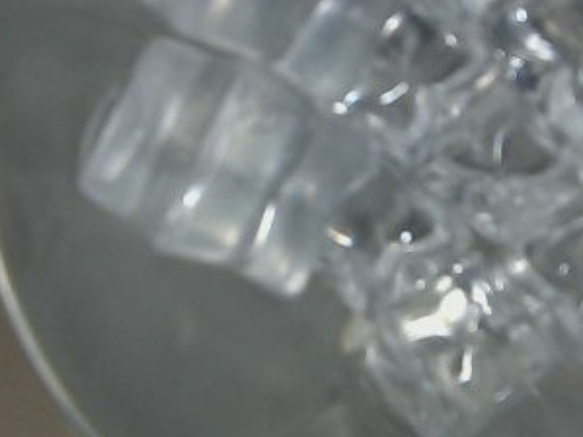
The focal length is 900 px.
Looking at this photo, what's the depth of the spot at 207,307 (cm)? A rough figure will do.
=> Around 17 cm
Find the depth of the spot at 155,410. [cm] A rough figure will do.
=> Around 15 cm
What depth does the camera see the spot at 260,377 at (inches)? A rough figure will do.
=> Around 6 in
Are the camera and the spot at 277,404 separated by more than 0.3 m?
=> No
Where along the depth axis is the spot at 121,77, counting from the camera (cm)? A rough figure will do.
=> Around 17 cm
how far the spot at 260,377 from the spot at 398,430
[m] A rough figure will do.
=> Around 0.03 m
